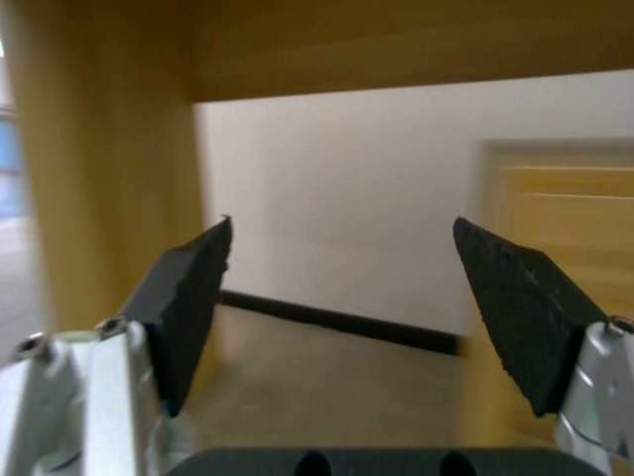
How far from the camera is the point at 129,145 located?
0.624 metres

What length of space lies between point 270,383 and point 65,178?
60.9cm

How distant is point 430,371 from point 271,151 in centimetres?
71.3

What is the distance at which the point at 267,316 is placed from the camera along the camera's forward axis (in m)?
1.197

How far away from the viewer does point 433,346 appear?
976 mm

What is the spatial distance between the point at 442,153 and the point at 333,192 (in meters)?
0.329

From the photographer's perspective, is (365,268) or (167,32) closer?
(167,32)

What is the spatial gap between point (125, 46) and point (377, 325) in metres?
0.858

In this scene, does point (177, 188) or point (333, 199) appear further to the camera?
point (333, 199)

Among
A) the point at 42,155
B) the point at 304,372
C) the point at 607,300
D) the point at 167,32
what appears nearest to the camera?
the point at 607,300

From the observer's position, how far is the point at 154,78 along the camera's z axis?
26.20 inches

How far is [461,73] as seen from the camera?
525mm

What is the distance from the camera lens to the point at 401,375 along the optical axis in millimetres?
919

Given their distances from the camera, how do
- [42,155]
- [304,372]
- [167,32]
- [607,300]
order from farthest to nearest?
[304,372]
[167,32]
[42,155]
[607,300]

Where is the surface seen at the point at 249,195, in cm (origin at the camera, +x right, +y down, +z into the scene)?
(-24.3, -11.0, 113.0)

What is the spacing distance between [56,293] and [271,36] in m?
0.526

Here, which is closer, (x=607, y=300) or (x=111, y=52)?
(x=607, y=300)

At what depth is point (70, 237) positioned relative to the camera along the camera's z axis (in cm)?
53.6

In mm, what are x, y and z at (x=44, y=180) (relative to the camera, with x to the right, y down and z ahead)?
(-432, -67, 499)

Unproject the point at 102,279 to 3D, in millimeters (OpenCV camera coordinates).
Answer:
(-401, 59, 588)

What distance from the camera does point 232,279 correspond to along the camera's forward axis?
122.9 centimetres

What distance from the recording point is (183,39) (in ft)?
2.382

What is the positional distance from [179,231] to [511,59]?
0.707m
